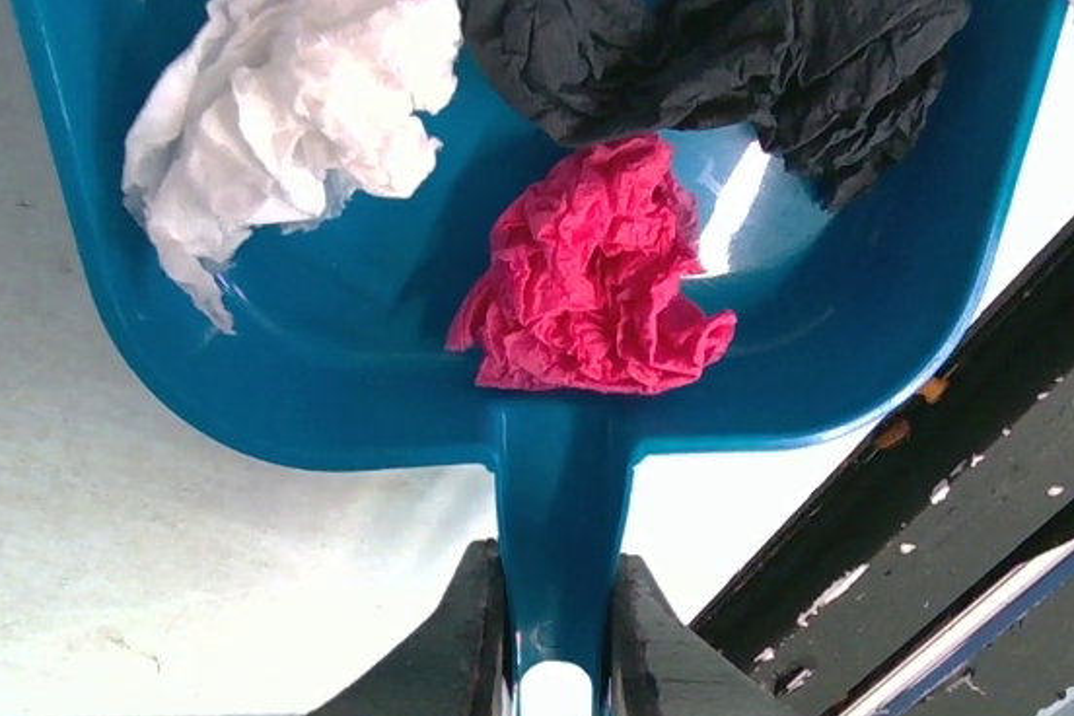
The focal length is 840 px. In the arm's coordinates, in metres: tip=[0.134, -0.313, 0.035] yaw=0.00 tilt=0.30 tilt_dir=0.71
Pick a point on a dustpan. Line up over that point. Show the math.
Dustpan: pixel (331, 392)
Going straight down, the gripper lands at: (544, 483)
Gap right in the picture ≈ -0.034 m
Gap up in the picture ≈ 0.037 m
Picture right, in the arm's axes = (cos(yaw), sin(yaw)) = (cos(0.00), sin(0.00)) = (1.000, 0.000)
Picture up, in the arm's axes = (-sin(yaw), cos(yaw)) = (0.000, 1.000)
Move = gap right · picture right + gap up · picture up = -0.034 · (1.000, 0.000) + 0.037 · (0.000, 1.000) = (-0.034, 0.037) m
Goal = tip + move = (0.134, -0.313) + (-0.034, 0.037) = (0.100, -0.276) m
Distance to move = √((-0.034)² + 0.037²) = 0.050 m
Lined up before moving (within 0.02 m)? 0.050 ≥ 0.02, so no
